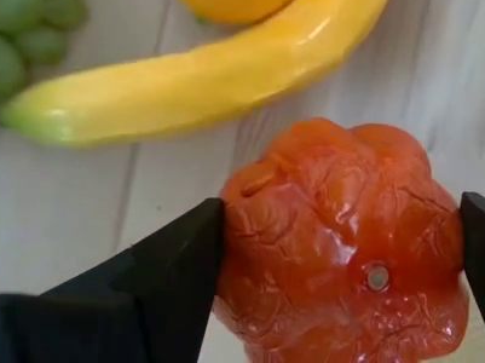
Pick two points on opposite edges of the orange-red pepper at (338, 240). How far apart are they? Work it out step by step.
Real size ≈ 5.8 cm
Edge pixels: (225, 240), (462, 240)
Size in the image = 462 − 225 = 237 px
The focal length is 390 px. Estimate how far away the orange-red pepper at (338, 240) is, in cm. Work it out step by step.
Depth = focal length × real size ÷ size in the image = 390 × 5.8 ÷ 237 = 9.5 cm
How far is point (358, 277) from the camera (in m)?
0.091
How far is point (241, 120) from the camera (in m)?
0.188
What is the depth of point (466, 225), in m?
0.094
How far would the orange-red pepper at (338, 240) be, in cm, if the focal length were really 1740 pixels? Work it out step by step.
Depth = focal length × real size ÷ size in the image = 1740 × 5.8 ÷ 237 = 42.6 cm
